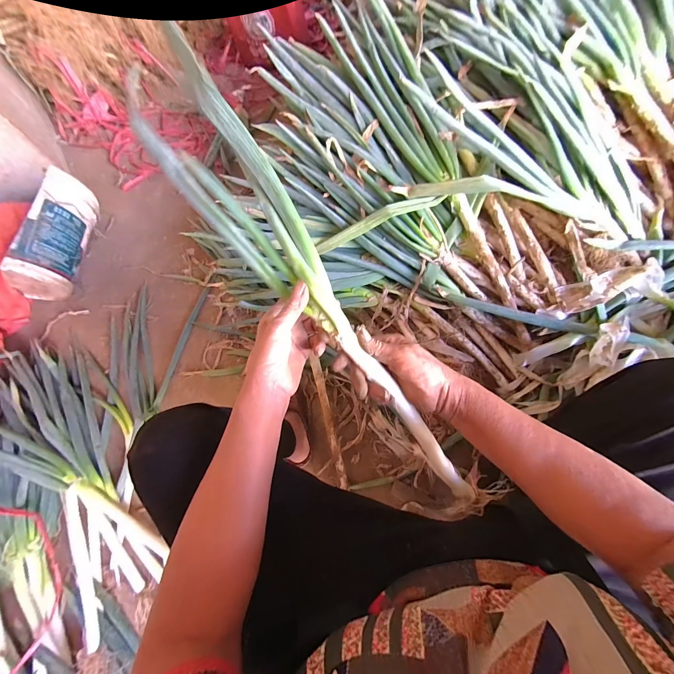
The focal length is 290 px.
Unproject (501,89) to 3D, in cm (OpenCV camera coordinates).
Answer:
(32.2, -48.6, 56.9)

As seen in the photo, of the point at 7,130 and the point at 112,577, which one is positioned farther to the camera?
the point at 7,130

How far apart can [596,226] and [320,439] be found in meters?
0.780

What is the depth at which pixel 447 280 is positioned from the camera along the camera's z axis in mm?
654

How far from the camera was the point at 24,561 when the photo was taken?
2.155ft

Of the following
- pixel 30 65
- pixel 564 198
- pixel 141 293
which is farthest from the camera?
pixel 30 65

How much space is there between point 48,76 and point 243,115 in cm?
68.4

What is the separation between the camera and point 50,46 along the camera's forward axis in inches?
39.65

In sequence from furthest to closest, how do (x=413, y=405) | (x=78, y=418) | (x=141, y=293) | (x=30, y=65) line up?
(x=30, y=65), (x=141, y=293), (x=78, y=418), (x=413, y=405)

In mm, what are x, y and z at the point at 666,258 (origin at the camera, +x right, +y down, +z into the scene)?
(722, -172, 636)

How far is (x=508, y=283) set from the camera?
0.627 meters

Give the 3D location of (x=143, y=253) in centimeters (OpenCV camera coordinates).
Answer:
(-65.5, -28.1, 98.0)

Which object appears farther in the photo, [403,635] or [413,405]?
[413,405]

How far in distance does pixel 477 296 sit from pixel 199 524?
2.107ft

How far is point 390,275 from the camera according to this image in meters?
0.681

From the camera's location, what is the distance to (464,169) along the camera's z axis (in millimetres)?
614

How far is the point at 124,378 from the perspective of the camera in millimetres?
824

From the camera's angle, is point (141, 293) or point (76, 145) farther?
point (76, 145)

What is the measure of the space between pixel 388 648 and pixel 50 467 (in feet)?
2.783

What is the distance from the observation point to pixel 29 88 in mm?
1149

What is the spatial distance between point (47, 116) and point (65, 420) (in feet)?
4.233

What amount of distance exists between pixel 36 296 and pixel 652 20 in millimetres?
1691

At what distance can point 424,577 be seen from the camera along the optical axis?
0.293 meters
